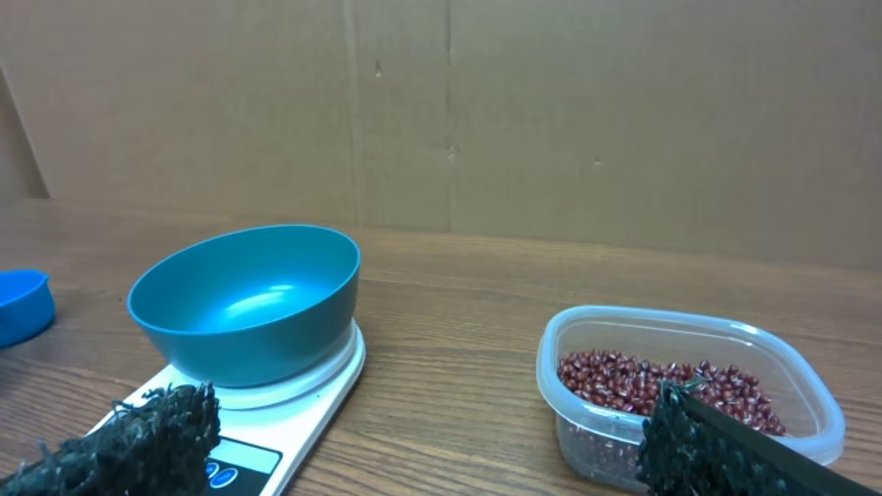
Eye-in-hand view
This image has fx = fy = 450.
To come in line with the gripper, the bright blue bowl located at (243, 303) has to travel across the image to the right.
to get centred horizontally in the frame, the white scale located at (277, 414) needs to go right.
Sliding the white scale located at (277, 414) over to the bright blue bowl located at (243, 303) would move it in the image in this vertical direction: up.
